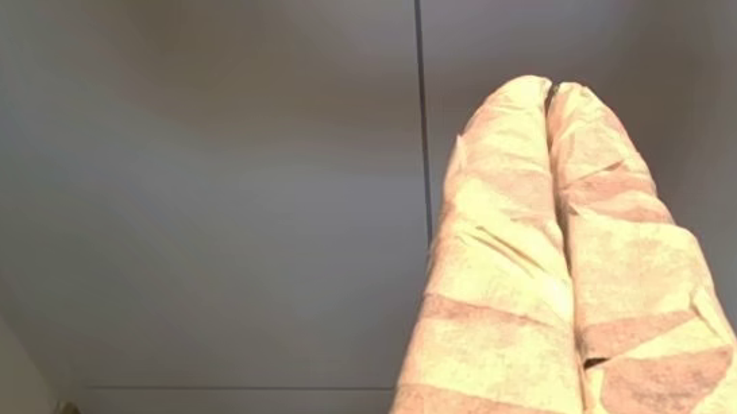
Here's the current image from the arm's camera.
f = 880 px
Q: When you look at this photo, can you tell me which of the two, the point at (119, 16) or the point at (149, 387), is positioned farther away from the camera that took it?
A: The point at (149, 387).
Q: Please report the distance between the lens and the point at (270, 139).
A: Around 85.3 centimetres.
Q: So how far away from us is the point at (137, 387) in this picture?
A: Around 124.3 centimetres.
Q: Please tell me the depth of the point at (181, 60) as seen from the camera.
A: Around 78.7 centimetres.
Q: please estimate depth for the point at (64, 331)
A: Around 114.3 centimetres.
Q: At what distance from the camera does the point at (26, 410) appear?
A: Around 118.9 centimetres.
